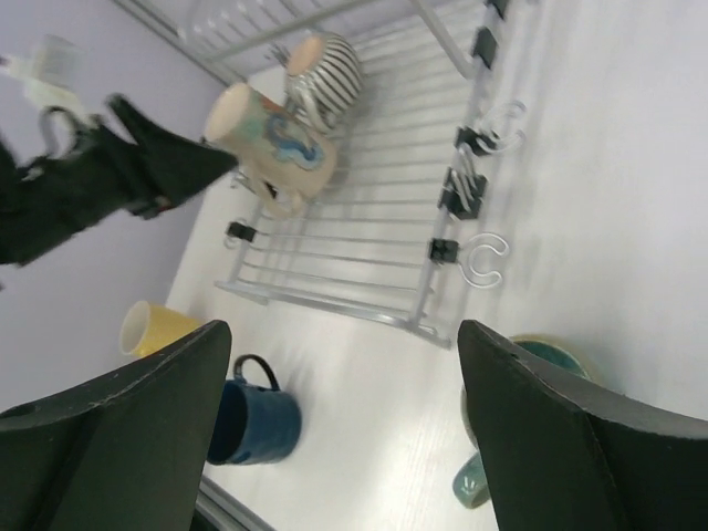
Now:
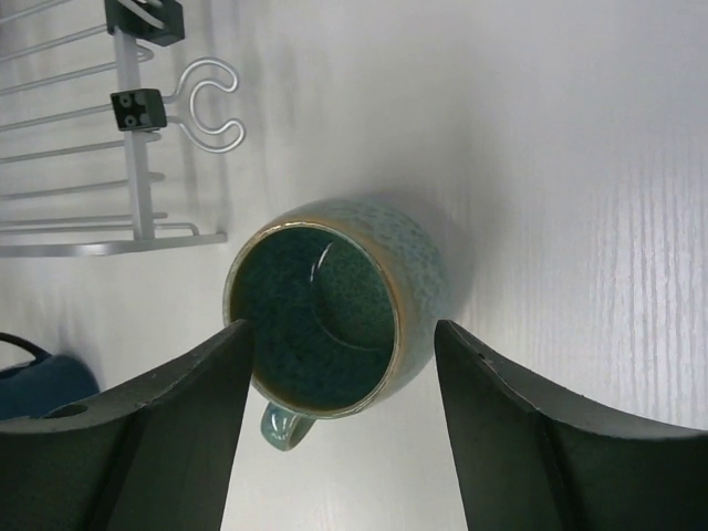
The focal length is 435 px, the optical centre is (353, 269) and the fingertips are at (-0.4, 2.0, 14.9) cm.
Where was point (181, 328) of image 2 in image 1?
[389, 408]
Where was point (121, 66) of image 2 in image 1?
[438, 225]
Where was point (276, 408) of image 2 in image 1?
[473, 468]
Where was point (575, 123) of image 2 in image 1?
out of view
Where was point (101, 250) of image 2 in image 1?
[389, 320]
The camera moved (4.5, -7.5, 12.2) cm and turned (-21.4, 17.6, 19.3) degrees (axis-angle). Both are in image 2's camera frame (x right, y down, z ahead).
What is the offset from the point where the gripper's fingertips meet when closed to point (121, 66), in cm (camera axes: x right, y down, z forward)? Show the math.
Same point in image 1: (438, 225)
Lens distortion: small
Without the rotation = (438, 225) rotated by (21.4, -17.6, -19.3) degrees = (254, 42)
Shift in x = 254 − 121 = 133 px
Pixels from centre = 254 − 353 = -99 px
Depth = (focal length × move right − pixels from centre × move ahead) / shift = (435 × 4.5 − (-99) × 12.2) / 133 = (1957.5 − (-1207.8)) / 133 = 3165.3 / 133 = 23.8 cm
Right of the camera ≈ -12.9 cm
Down from the camera ≈ -11.2 cm
From the fingertips = (right, down, depth) − fingertips = (-12.9, -11.2, 23.8) − (-0.4, 2.0, 14.9) = (-12.5, -13.2, 8.9) cm
If I closed now, would that point be between the fingertips? no
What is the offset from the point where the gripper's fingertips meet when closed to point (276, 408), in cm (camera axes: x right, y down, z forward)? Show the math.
Same point in image 1: (473, 468)
Lens distortion: small
Without the rotation = (473, 468) rotated by (21.4, -17.6, -19.3) degrees = (360, 268)
Shift in y = 268 − 408 = -140 px
Pixels from centre = 268 − 269 = -1 px
Depth = (focal length × move down − pixels from centre × move ahead) / shift = (435 × (-7.5) − (-1) × 12.2) / (-140) = (-3262.5 − (-12.2)) / (-140) = -3250.3 / (-140) = 23.2 cm
Right of the camera = (x − centre x) × depth / focal length = (276 − 353) × 23.2 / 435 = -4.1 cm
Down from the camera = (y − centre y) × depth / focal length = (408 − 269) × 23.2 / 435 = 7.4 cm
From the fingertips = (right, down, depth) − fingertips = (-4.1, 7.4, 23.2) − (-0.4, 2.0, 14.9) = (-3.7, 5.4, 8.3) cm
If I closed now, would that point be between the fingertips? no
